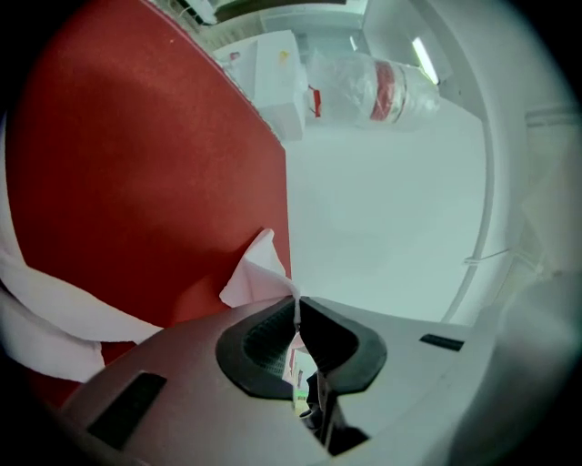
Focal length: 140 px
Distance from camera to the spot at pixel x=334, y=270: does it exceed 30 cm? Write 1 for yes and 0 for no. 1
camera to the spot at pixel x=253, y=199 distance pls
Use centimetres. 25.2 cm or so.
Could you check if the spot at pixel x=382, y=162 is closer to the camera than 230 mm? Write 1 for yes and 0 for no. 0
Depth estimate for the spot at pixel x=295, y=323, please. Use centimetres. 9.7 cm from the camera.
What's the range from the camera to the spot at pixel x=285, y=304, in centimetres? The camera is 9.3 cm from the spot at pixel x=285, y=304.
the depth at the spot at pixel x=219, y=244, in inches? 6.1 in.
